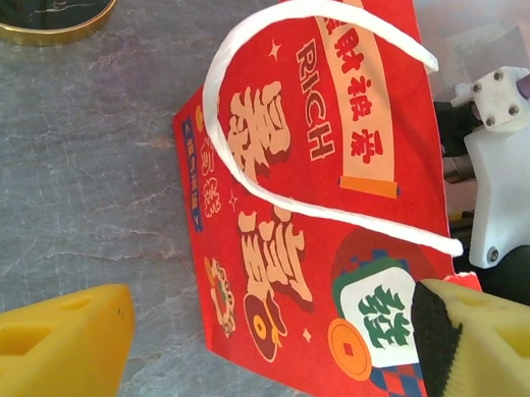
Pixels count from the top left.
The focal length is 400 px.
Query: With the gripper heading straight on, would it pass within 10 mm of the red bag seen at (327, 117)? (yes/no)
Result: no
Query: Straight-line distance from the fingertips of the gripper to the gold-rimmed black disc seen at (60, 4): greater than 600 mm? (yes/no)
Result: no
Query: In the picture, would the white handle seen at (303, 7) be moved right or left to get to the gold-rimmed black disc seen at (60, 4)?
Result: left
Query: With respect to the camera, is the white handle seen at (303, 7) moved farther or closer when it's brought to the gold-rimmed black disc seen at (60, 4)?
Result: farther
Query: Is a 170 mm forward movement of the gripper going to overshoot the red bag seen at (327, 117) with the fingertips? (yes/no)
Result: yes
